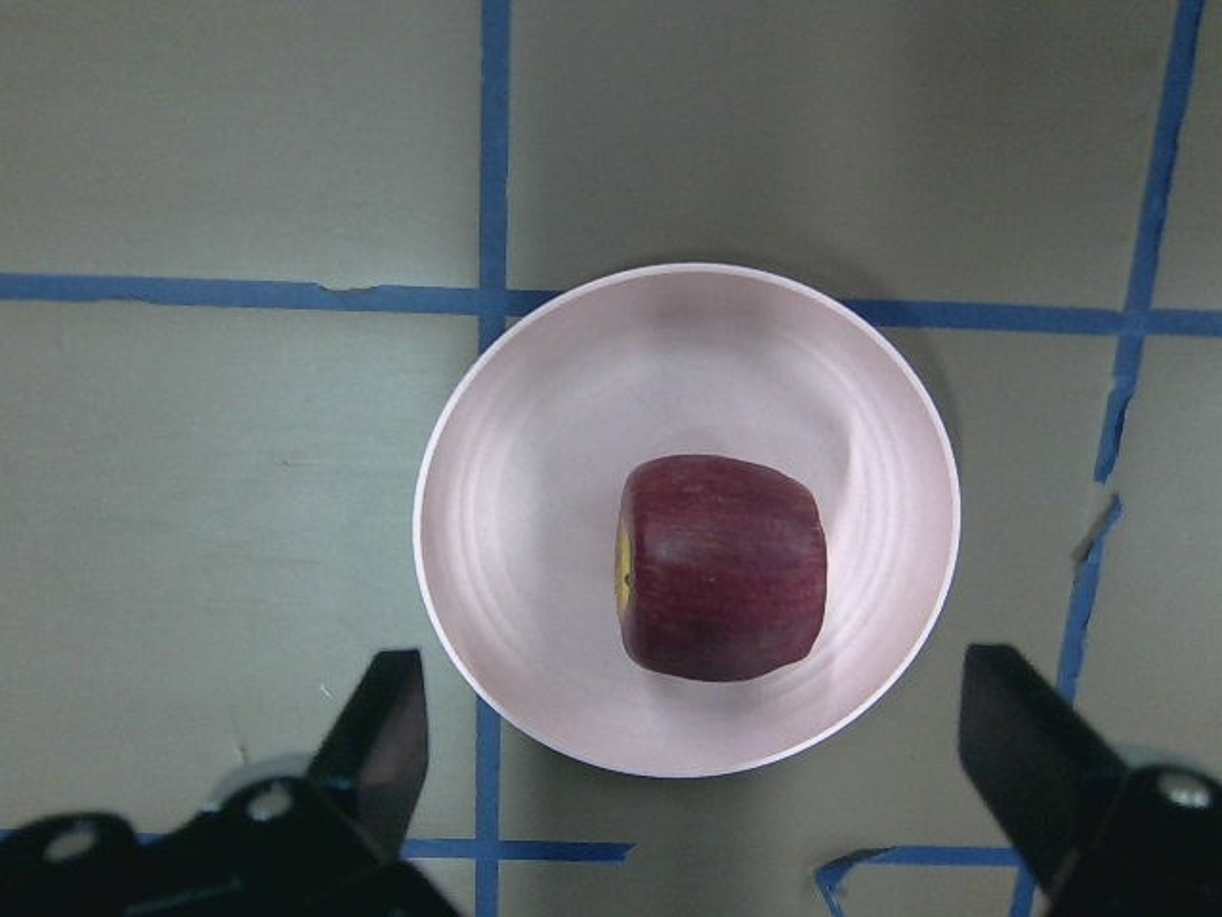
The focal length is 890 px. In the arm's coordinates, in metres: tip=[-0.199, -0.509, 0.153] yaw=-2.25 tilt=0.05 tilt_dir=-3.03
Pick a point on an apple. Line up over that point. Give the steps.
Apple: at (718, 543)
Going straight down, the gripper lands at: (655, 475)
Offset right in the image ≈ 0.018 m
Offset up in the image ≈ -0.016 m
Image right, in the arm's axes = (cos(yaw), sin(yaw)) = (cos(-2.25), sin(-2.25)) = (-0.628, -0.778)
Image up, in the arm's axes = (-sin(yaw), cos(yaw)) = (0.778, -0.628)
Move = offset right × image right + offset up × image up = 0.018 × (-0.628, -0.778) + (-0.016) × (0.778, -0.628) = (-0.024, -0.004) m
Target = tip + move = (-0.199, -0.509) + (-0.024, -0.004) = (-0.223, -0.513) m
Distance to move = √((-0.024)² + (-0.004)²) = 0.024 m
Lined up to begin with (within 0.02 m)? 0.024 ≥ 0.02, so no
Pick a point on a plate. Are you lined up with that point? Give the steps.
Plate: at (732, 362)
Going straight down, the gripper lands at: (655, 475)
Offset right in the image ≈ 0.031 m
Offset up in the image ≈ 0.029 m
Image right, in the arm's axes = (cos(yaw), sin(yaw)) = (cos(-2.25), sin(-2.25)) = (-0.628, -0.778)
Image up, in the arm's axes = (-sin(yaw), cos(yaw)) = (0.778, -0.628)
Move = offset right × image right + offset up × image up = 0.031 × (-0.628, -0.778) + 0.029 × (0.778, -0.628) = (0.003, -0.042) m
Target = tip + move = (-0.199, -0.509) + (0.003, -0.042) = (-0.196, -0.551) m
Distance to move = √(0.003² + (-0.042)²) = 0.042 m
Lined up (within 0.02 m)? 0.042 ≥ 0.02, so no
